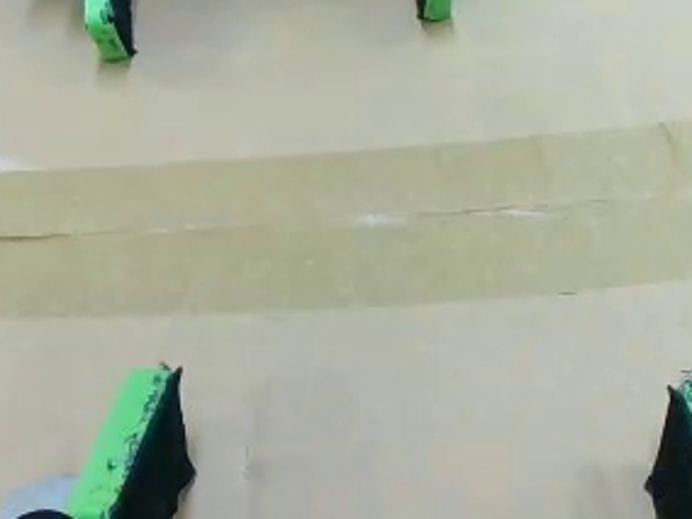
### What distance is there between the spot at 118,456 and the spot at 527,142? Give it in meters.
0.126m

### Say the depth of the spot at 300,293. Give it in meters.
The depth is 0.182m.

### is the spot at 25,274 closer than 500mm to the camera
Yep

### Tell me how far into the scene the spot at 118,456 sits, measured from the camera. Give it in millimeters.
124mm, roughly.

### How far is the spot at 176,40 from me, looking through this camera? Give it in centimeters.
Approximately 24.4cm.

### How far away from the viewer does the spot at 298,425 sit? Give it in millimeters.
I'd estimate 162mm.

